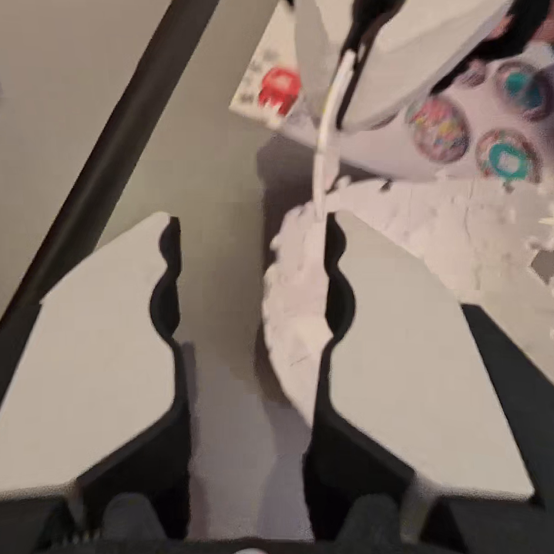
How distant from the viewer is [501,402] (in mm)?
75

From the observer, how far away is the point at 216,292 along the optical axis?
236 mm

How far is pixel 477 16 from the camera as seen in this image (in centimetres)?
11.9

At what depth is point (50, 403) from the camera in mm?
72

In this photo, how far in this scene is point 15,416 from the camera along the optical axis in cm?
7.0

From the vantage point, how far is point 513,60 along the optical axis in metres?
0.314

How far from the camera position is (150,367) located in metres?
0.079

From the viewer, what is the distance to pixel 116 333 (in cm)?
8.5
